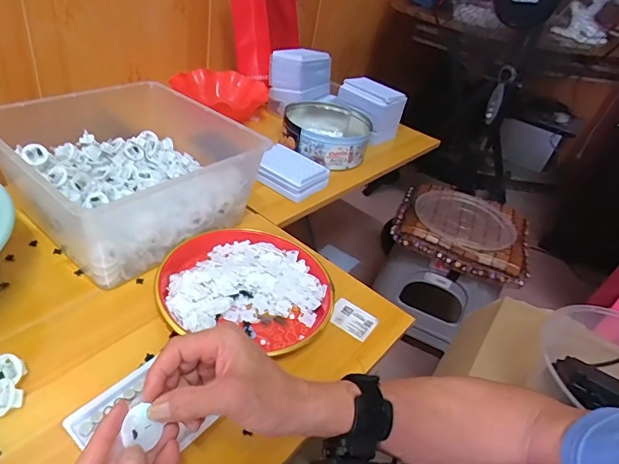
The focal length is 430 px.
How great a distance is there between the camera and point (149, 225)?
0.523 metres

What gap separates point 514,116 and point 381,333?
1.388 metres

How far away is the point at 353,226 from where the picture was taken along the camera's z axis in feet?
5.026

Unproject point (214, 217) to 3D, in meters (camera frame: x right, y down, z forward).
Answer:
(-0.136, -0.021, 0.602)

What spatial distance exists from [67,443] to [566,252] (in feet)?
5.261

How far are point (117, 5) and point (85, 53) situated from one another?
4.40 inches

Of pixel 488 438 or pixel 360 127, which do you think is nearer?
pixel 488 438

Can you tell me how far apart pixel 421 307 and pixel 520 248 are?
25.0 centimetres

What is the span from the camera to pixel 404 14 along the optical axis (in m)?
1.186

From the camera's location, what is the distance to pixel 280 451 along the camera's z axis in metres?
0.391

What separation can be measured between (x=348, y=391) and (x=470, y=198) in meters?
0.780

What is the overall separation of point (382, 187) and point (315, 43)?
0.596 metres

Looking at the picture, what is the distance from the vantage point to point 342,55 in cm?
130.7

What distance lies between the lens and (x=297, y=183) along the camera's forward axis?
719mm

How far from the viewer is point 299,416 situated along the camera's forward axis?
13.33 inches

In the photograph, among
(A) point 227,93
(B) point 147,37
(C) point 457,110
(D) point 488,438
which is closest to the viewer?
(D) point 488,438

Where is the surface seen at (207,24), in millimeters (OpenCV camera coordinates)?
(-228, -463, 936)

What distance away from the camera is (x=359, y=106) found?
911mm

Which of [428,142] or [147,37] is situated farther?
[428,142]

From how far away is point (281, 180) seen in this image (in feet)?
2.405

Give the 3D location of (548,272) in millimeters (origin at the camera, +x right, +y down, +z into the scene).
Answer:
(720, 122, 1374)

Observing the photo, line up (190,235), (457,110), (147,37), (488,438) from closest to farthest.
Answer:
(488,438) → (190,235) → (147,37) → (457,110)

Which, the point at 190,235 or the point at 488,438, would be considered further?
the point at 190,235
